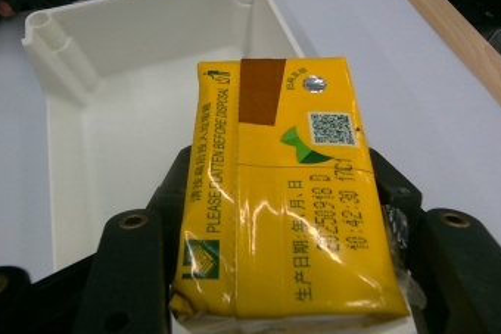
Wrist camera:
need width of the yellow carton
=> 44 mm.
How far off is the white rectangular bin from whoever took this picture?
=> 292 mm.
